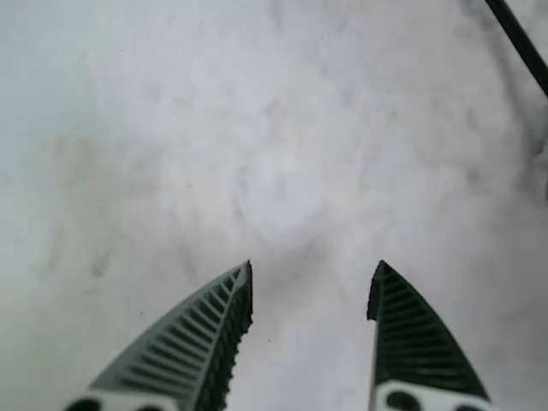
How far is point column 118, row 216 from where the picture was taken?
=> 15.2 cm.
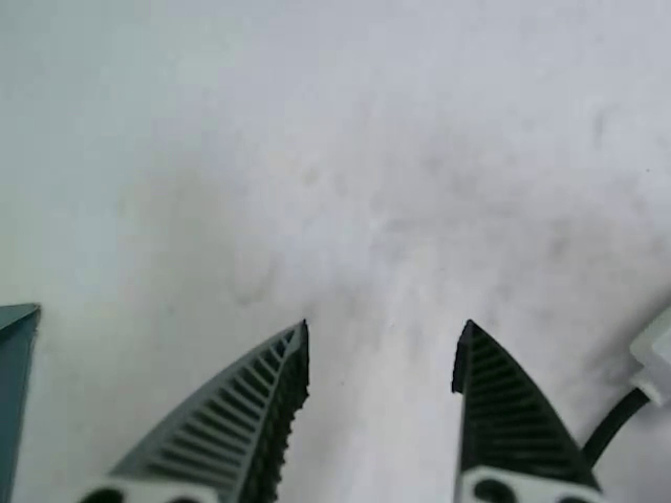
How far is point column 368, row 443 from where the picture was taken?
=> 15.0 cm.
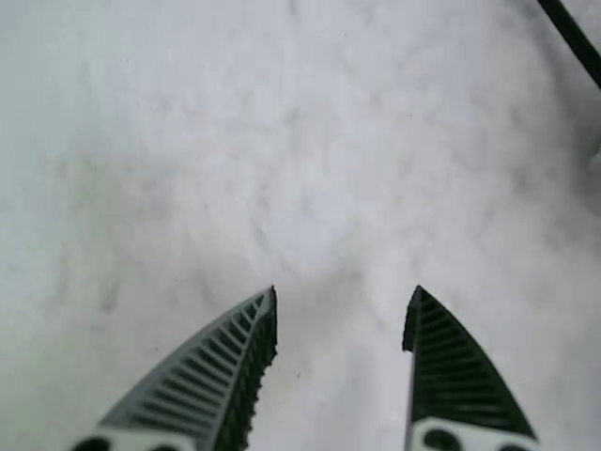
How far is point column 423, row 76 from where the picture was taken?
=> 13.6 cm.
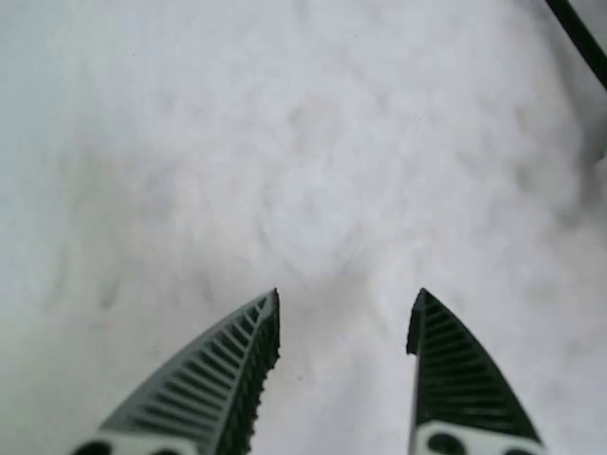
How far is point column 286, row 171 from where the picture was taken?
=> 14.2 cm.
